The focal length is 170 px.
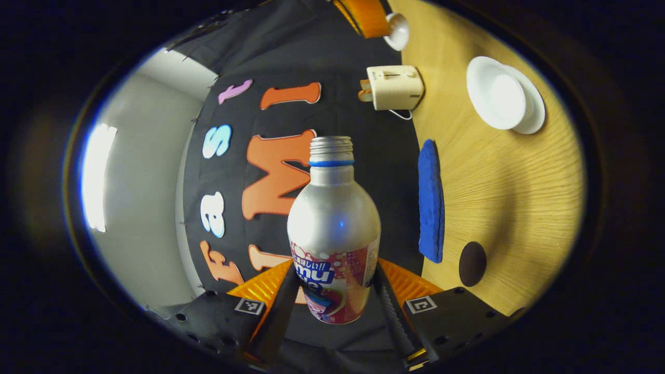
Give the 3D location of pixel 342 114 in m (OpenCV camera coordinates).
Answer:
(0.039, -0.324, 0.568)

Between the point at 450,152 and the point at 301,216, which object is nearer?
the point at 301,216

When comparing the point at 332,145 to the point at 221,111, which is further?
the point at 221,111

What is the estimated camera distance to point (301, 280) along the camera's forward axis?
4.23 inches

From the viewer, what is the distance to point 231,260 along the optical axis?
56.3cm

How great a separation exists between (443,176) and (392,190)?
7.49 inches

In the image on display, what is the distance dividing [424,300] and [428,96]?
52.5 centimetres

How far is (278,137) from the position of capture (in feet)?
1.861

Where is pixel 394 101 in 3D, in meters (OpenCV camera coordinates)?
(0.198, -0.323, 0.432)

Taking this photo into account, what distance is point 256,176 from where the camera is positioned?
0.576 metres

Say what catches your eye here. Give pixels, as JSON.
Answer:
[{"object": "white teacup", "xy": [496, 94]}, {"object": "saucer", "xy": [535, 111]}, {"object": "water bottle", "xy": [333, 228]}]

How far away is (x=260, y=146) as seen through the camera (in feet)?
1.876

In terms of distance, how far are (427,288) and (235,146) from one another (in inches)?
29.09

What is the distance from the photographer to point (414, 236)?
47.5 cm

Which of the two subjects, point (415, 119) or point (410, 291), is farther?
point (415, 119)

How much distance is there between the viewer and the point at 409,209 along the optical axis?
500 millimetres

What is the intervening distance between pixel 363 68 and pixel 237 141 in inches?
24.37

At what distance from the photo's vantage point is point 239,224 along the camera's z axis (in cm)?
57.6
